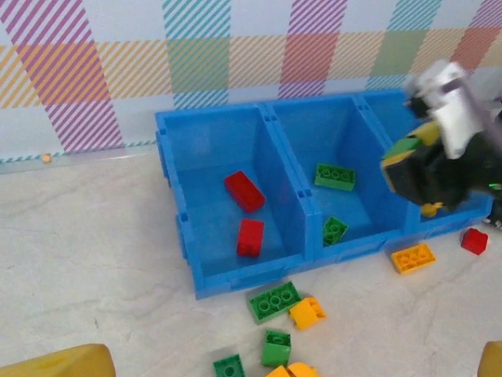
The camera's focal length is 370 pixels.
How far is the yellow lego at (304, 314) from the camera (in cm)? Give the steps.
True size ≈ 4.1 cm
Edges: (294, 321), (319, 305)
Apparent size = √((319 − 294)² + (321 − 305)²) = 30 px
Distance from the camera = focal length × true size ÷ apparent size = 370 × 4.1 ÷ 30 = 50.6 cm
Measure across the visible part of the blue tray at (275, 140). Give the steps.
True size ≈ 24.7 cm
Edges: (307, 98), (344, 260)
Apparent size = √((344 − 307)² + (260 − 98)²) = 166 px
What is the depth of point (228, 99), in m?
0.602
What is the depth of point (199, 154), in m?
0.553
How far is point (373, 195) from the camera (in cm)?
56.7
